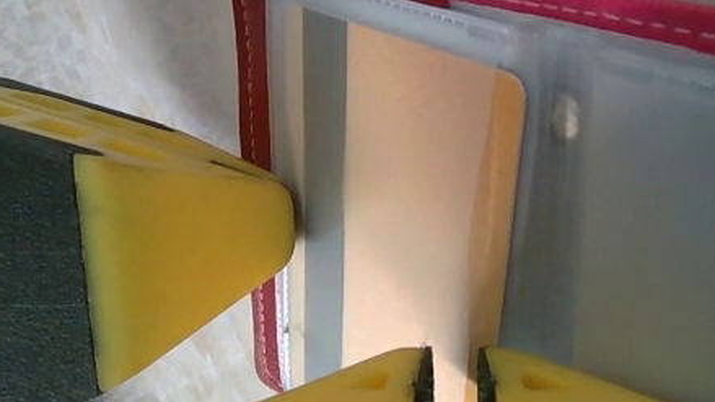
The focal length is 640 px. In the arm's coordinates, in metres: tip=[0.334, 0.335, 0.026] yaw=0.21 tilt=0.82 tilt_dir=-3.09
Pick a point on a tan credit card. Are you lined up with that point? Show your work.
Tan credit card: pixel (421, 179)
Spot straight below the gripper: (495, 354)
Error right in the picture: about -0.016 m
Error up in the picture: about 0.025 m
Picture right, in the arm's axes = (cos(yaw), sin(yaw)) = (cos(0.21), sin(0.21)) = (0.978, 0.208)
Picture up, in the arm's axes = (-sin(yaw), cos(yaw)) = (-0.208, 0.978)
Move = error right * picture right + error up * picture up = -0.016 * (0.978, 0.208) + 0.025 * (-0.208, 0.978) = (-0.021, 0.021) m
New position = tip + move = (0.334, 0.335) + (-0.021, 0.021) = (0.313, 0.356) m
Distance to move = sqrt((-0.021)^2 + 0.021^2) = 0.030 m
Lined up (within 0.02 m)? 0.030 >= 0.02, so no
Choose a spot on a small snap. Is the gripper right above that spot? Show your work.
Small snap: pixel (565, 119)
Spot straight below the gripper: (495, 354)
Error right in the picture: about 0.007 m
Error up in the picture: about 0.038 m
Picture right, in the arm's axes = (cos(yaw), sin(yaw)) = (cos(0.21), sin(0.21)) = (0.978, 0.208)
Picture up, in the arm's axes = (-sin(yaw), cos(yaw)) = (-0.208, 0.978)
Move = error right * picture right + error up * picture up = 0.007 * (0.978, 0.208) + 0.038 * (-0.208, 0.978) = (-0.001, 0.039) m
New position = tip + move = (0.334, 0.335) + (-0.001, 0.039) = (0.333, 0.374) m
Distance to move = sqrt((-0.001)^2 + 0.039^2) = 0.039 m
Lined up (within 0.02 m)? 0.039 >= 0.02, so no
